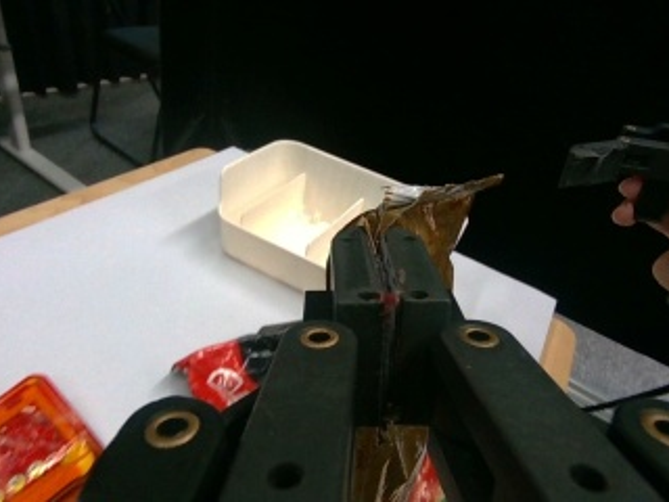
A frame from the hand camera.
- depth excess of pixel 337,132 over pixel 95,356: 0.98 m
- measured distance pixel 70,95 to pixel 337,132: 1.60 m
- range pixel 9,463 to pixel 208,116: 1.42 m
